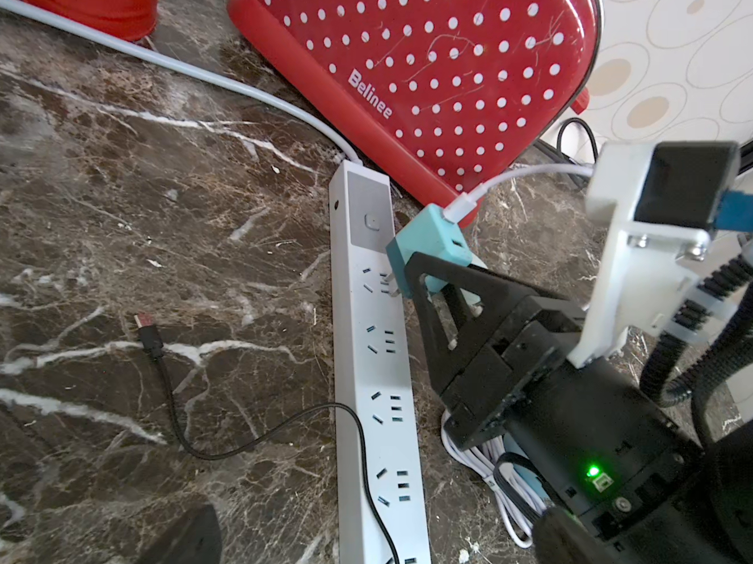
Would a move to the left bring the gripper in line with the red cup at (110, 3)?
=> yes
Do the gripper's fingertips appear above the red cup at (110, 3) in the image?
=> no
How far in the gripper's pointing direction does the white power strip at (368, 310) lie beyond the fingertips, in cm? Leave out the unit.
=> 16.8
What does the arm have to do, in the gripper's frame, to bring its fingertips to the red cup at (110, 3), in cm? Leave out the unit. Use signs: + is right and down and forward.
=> -17.4, -14.6, 25.1
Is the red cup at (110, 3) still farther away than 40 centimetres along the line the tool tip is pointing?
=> no
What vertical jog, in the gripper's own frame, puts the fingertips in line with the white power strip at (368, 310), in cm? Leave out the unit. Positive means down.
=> 2.7
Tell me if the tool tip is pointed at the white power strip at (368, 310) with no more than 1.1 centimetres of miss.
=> no
